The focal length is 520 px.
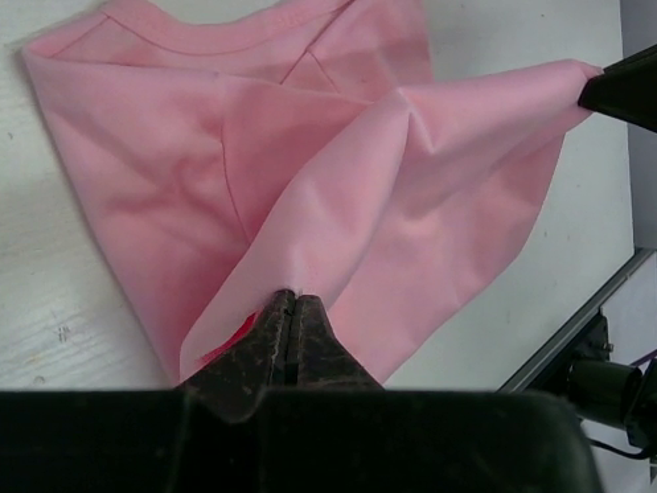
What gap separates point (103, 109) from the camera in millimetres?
205

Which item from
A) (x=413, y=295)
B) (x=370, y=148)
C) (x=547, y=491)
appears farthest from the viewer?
(x=413, y=295)

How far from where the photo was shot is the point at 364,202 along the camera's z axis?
18.2 centimetres

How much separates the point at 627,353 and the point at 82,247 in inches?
26.84

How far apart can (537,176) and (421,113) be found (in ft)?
0.362

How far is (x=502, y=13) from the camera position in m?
0.424

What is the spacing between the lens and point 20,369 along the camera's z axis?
200 millimetres

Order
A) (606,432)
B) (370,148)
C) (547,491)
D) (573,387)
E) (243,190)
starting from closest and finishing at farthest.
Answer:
(547,491) → (370,148) → (243,190) → (573,387) → (606,432)

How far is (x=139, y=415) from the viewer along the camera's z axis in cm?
3.3

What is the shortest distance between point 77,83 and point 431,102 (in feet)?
0.468

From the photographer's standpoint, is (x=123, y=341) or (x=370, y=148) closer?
(x=370, y=148)

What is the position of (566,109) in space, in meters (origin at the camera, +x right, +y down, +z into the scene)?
(0.123, -0.071, 0.270)

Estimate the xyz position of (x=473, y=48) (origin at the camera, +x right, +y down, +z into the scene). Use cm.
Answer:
(11.1, -15.2, 39.8)

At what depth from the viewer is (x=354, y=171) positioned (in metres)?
0.187

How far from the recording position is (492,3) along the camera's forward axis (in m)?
0.412

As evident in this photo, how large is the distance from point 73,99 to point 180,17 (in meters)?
0.069

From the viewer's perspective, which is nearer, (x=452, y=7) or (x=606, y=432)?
(x=452, y=7)

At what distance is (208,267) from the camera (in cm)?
24.4

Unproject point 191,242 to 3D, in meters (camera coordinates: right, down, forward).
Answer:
(-0.064, -0.002, 0.239)

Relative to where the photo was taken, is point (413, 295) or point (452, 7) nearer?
point (413, 295)

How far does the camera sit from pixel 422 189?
0.261 m

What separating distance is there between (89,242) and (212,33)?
4.49 inches

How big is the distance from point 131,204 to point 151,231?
15mm
